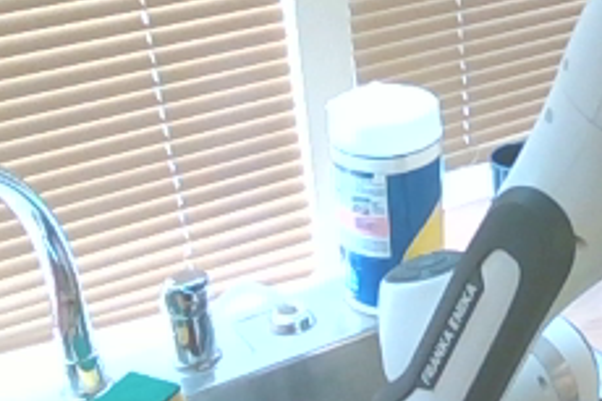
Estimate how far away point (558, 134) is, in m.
0.58
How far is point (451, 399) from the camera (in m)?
0.63
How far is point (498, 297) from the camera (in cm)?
59.8
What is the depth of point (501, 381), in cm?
61.3
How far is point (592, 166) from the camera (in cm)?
57.1
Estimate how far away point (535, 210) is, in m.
0.58
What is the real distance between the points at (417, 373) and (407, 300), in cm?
11.4
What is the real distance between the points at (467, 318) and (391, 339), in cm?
17.2
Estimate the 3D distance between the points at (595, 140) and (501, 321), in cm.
11.9
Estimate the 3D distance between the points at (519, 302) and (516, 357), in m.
0.04
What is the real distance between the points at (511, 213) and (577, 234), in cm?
3.8
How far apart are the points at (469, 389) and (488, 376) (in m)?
0.02
